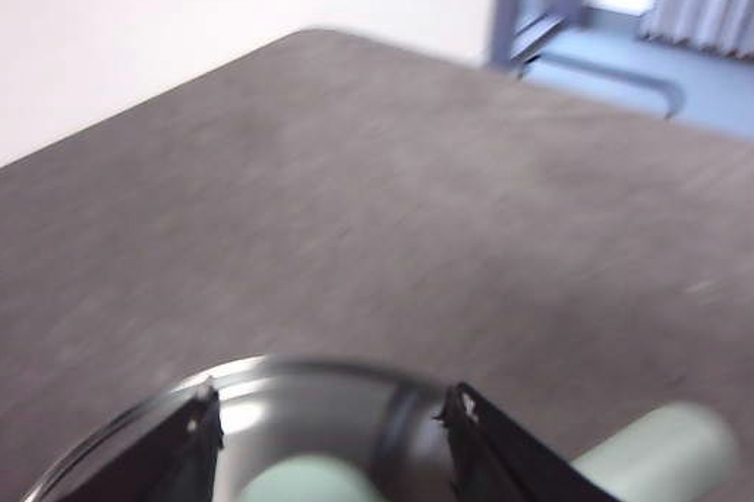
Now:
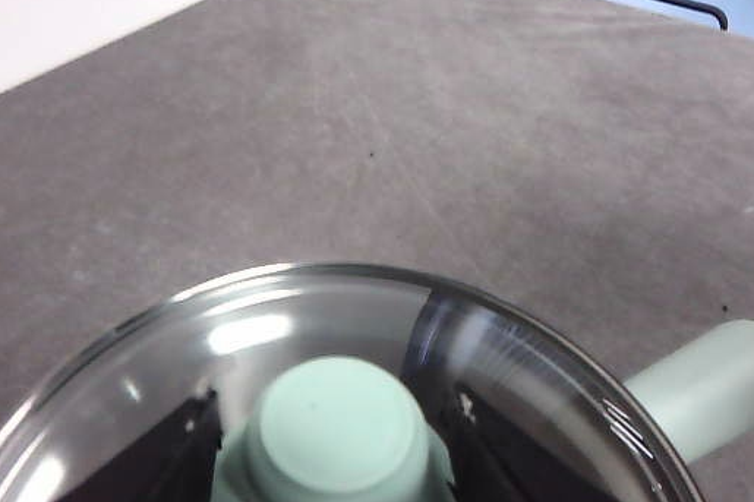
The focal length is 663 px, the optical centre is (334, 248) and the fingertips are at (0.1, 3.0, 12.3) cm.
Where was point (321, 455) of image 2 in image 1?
out of view
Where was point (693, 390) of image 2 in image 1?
[633, 470]
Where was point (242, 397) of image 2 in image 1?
[226, 479]
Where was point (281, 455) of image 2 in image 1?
out of view
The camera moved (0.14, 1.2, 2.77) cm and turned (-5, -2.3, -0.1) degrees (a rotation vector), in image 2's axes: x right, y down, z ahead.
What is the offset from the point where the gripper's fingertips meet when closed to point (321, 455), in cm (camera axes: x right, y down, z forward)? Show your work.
Match in image 1: out of view, so can't triangulate
Depth by eye ≈ 10.7 cm
Right of the camera = (x - centre x) · depth / focal length = (321 - 334) · 10.7 / 663 = -0.2 cm
Down from the camera = (y - centre y) · depth / focal length = (455 - 248) · 10.7 / 663 = 3.3 cm
Offset = (right, down, depth) - fingertips = (-0.2, 3.3, 10.7) - (0.1, 3.0, 12.3) = (-0.3, 0.3, -1.6) cm
Would closing now pinch that exact spot? yes
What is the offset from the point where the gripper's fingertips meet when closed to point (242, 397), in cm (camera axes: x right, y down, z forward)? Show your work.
Match in image 1: (226, 479)
Lens distortion: small, but the shift is too small to rely on once the turn is undone
Depth by eye ≈ 18.4 cm
Right of the camera = (x - centre x) · depth / focal length = (242 - 334) · 18.4 / 663 = -2.6 cm
Down from the camera = (y - centre y) · depth / focal length = (397 - 248) · 18.4 / 663 = 4.1 cm
Offset = (right, down, depth) - fingertips = (-2.6, 4.1, 18.4) - (0.1, 3.0, 12.3) = (-2.7, 1.1, 6.1) cm
Would closing now pinch that exact spot? no
